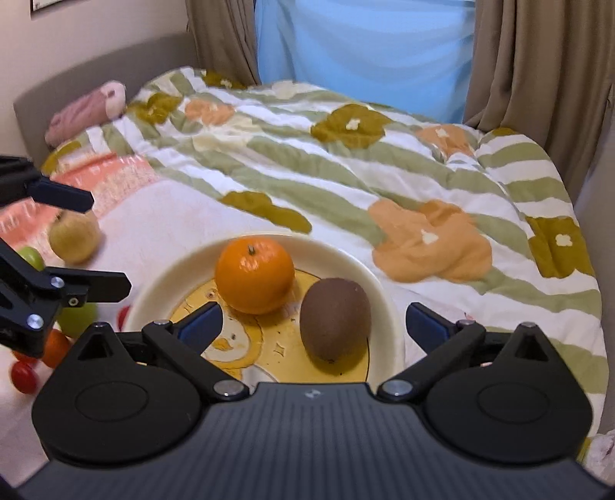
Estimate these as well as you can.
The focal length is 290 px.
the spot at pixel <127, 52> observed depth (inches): 38
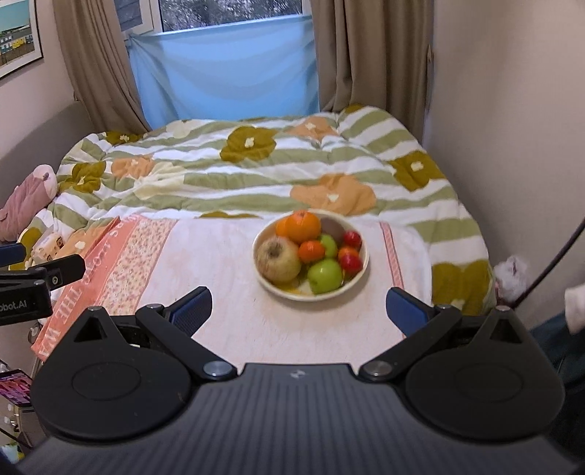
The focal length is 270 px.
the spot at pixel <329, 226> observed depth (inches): 19
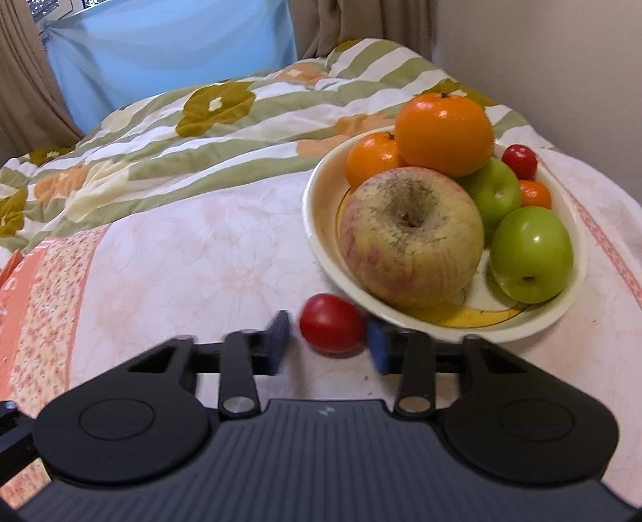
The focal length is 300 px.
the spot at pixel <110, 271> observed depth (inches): 8
